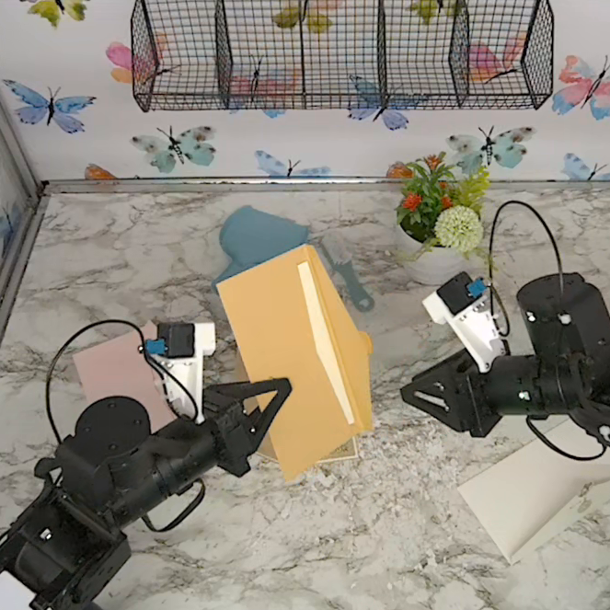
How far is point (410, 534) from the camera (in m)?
0.86
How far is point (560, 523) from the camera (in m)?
0.84
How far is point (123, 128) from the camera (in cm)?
118.8
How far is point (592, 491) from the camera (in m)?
0.84
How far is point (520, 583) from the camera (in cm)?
82.7
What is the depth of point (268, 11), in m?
0.97
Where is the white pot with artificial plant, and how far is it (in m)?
(440, 229), 0.966 m
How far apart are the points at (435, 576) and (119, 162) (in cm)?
86.0
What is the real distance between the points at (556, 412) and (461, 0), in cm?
59.2
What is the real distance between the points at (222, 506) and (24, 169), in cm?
69.8
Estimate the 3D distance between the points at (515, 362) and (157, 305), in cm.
61.1
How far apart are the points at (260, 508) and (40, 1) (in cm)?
77.2
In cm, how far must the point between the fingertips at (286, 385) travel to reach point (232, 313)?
10.0
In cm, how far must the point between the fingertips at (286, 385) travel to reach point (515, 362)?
22.8
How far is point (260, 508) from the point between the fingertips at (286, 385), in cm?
26.0
